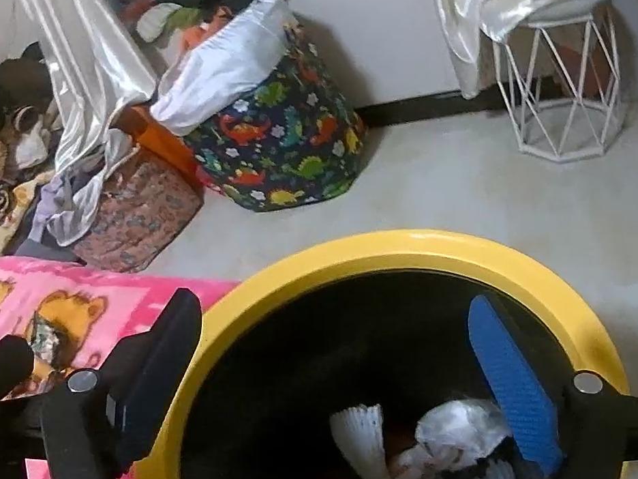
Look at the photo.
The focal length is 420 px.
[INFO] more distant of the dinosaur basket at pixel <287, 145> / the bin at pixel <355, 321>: The dinosaur basket.
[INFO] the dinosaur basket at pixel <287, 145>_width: 495 mm.
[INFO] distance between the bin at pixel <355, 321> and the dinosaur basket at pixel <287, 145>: 918 mm.
